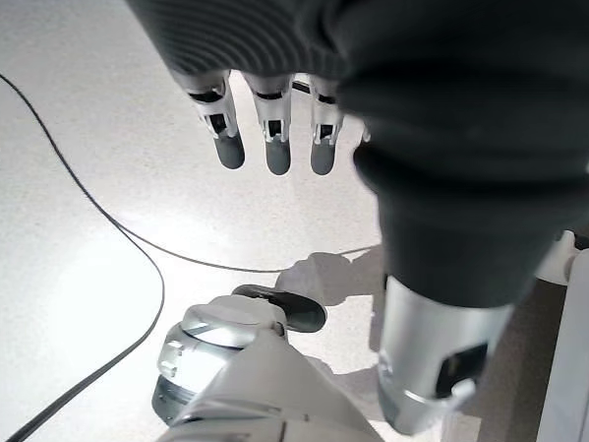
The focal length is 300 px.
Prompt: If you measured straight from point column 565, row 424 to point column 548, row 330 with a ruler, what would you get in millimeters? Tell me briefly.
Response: roughly 218 millimeters

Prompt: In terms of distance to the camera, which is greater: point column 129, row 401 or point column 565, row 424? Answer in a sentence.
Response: Point column 129, row 401 sits farther back.

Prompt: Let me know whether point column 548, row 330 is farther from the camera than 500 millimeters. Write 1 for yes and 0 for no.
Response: 1

